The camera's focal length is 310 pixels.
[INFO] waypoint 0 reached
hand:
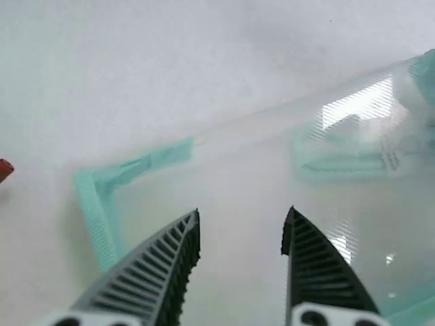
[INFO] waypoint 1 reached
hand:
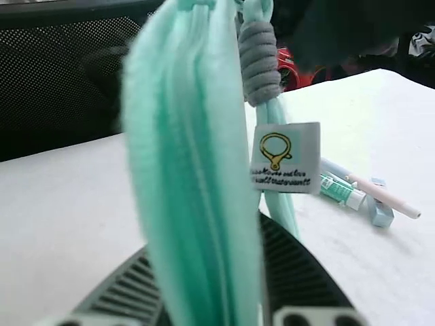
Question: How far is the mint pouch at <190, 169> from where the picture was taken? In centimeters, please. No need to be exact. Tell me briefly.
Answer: Maybe 12 centimetres.

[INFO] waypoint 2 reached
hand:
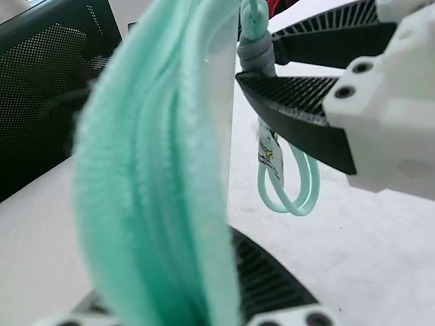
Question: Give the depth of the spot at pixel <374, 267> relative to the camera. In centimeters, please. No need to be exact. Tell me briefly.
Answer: It's about 21 centimetres away.

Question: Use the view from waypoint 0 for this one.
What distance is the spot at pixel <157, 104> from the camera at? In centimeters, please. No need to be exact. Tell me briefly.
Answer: Its depth is about 19 centimetres.

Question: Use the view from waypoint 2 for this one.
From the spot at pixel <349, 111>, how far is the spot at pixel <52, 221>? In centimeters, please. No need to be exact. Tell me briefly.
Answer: Looks like 36 centimetres.

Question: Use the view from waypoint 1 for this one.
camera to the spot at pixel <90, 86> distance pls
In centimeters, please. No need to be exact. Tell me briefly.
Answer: 52 centimetres from the camera.

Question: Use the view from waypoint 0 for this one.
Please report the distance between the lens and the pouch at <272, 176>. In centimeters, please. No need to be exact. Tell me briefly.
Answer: Estimated at 18 centimetres.

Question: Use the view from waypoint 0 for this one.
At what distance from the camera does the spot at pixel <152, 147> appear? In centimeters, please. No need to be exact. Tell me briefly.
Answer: Close to 19 centimetres.

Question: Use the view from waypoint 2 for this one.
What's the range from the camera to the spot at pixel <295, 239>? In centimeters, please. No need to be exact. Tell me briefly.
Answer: Roughly 24 centimetres from the viewpoint.

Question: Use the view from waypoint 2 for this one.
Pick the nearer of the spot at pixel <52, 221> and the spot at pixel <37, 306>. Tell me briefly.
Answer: The spot at pixel <37, 306>.

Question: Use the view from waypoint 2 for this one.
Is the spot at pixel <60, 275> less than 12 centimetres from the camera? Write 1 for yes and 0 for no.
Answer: 0

